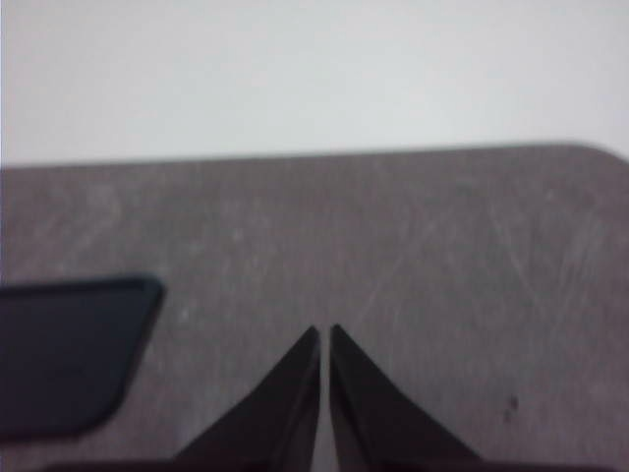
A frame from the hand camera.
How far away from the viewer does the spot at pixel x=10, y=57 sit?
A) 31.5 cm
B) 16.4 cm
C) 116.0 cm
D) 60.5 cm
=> D
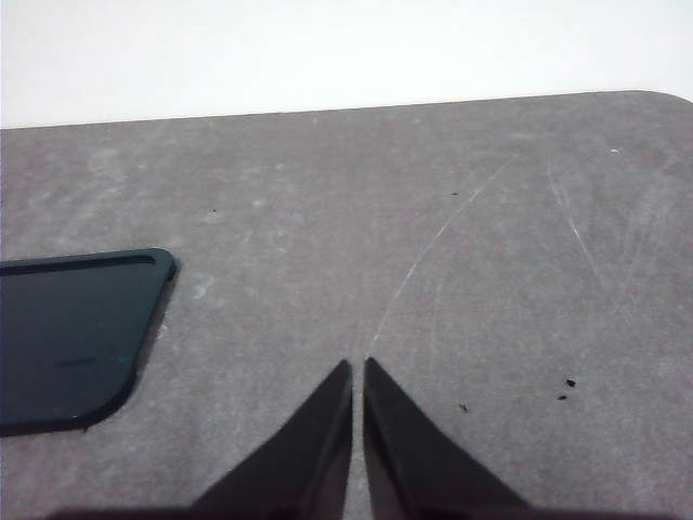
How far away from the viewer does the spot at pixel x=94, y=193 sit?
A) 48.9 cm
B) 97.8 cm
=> A
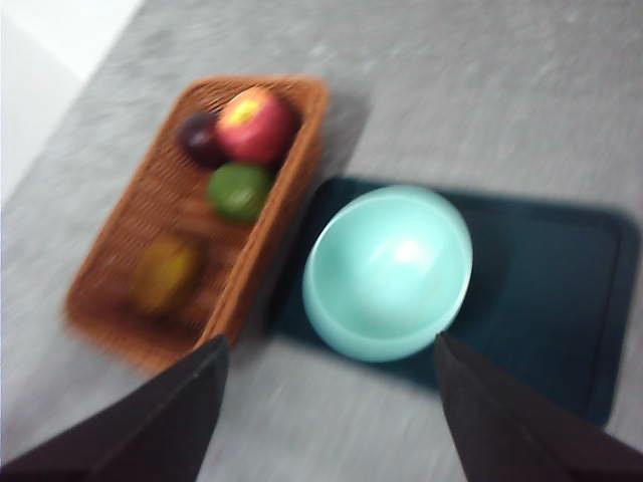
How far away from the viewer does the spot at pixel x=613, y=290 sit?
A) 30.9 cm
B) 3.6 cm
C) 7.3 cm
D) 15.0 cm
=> A
